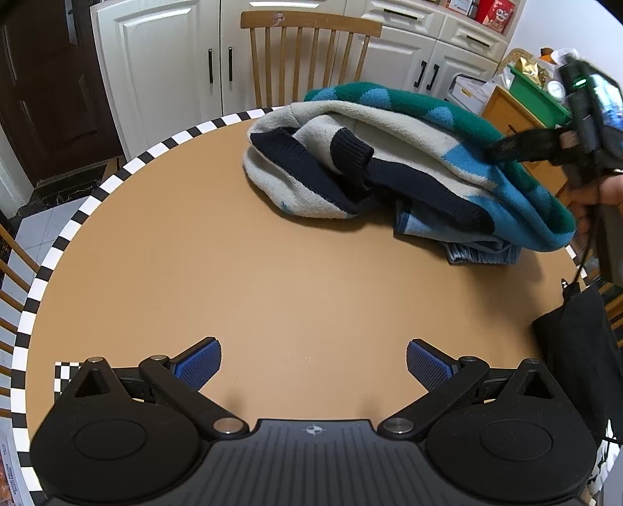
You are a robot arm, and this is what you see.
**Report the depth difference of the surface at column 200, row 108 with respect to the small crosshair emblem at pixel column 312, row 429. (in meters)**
0.872m

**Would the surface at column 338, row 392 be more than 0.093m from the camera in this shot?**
Yes

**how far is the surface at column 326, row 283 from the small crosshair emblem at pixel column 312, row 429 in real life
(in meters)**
0.198m

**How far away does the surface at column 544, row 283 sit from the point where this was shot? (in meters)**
0.295m

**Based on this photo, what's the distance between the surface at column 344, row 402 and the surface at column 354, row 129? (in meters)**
0.279m

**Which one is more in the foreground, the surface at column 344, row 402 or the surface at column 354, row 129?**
The surface at column 344, row 402

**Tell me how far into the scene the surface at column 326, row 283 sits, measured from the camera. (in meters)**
0.256m

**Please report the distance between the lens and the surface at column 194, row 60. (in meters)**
0.756m

